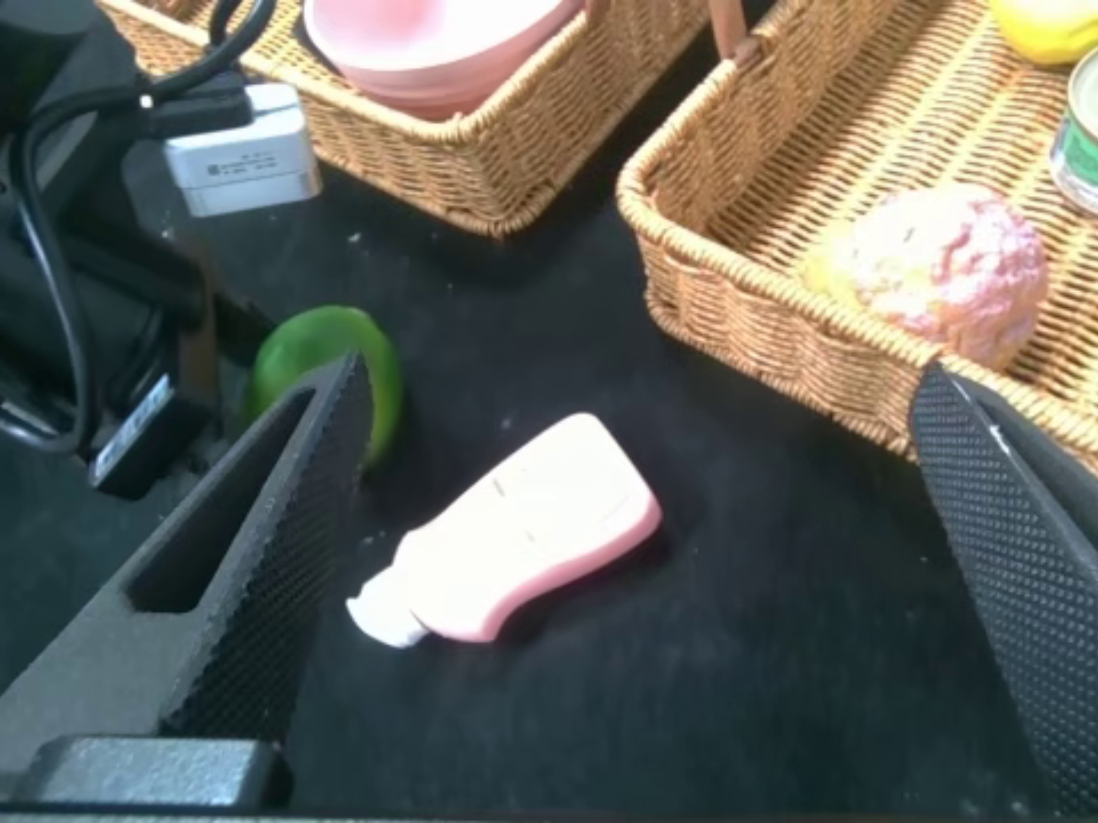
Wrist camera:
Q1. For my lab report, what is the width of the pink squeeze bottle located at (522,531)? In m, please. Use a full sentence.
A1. The pink squeeze bottle located at (522,531) is approximately 0.046 meters in width.

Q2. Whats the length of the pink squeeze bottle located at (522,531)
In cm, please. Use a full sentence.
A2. Tip to tip, the pink squeeze bottle located at (522,531) measures about 11.3 centimeters.

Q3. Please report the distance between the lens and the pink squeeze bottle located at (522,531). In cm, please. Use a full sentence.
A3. In camera coordinates, the pink squeeze bottle located at (522,531) has a depth of 26.3 centimeters.

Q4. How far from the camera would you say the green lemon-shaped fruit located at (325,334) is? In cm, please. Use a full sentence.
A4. The range from the camera to the green lemon-shaped fruit located at (325,334) is 29.6 centimeters.

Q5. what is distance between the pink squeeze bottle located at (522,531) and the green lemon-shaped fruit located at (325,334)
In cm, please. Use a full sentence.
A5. A straight line from the pink squeeze bottle located at (522,531) to the green lemon-shaped fruit located at (325,334) would be 11.4 centimeters long.

